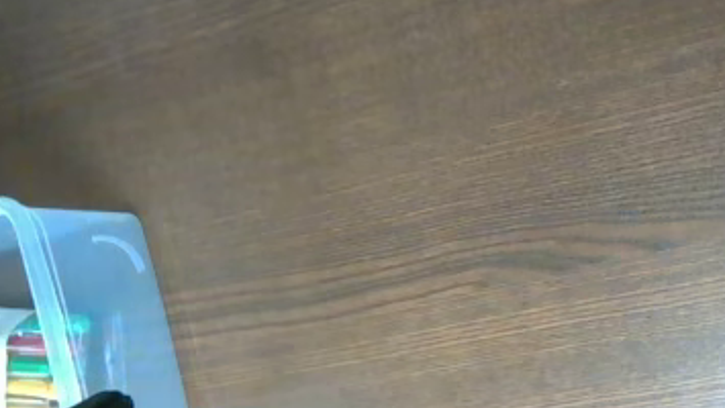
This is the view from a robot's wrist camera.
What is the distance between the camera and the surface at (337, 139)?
Around 38.0cm
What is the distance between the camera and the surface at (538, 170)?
Around 34.4cm
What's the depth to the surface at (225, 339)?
Around 40.5cm
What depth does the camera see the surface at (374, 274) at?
Around 37.5cm
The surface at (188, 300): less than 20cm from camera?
Nope
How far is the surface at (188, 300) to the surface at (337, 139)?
Around 13.3cm
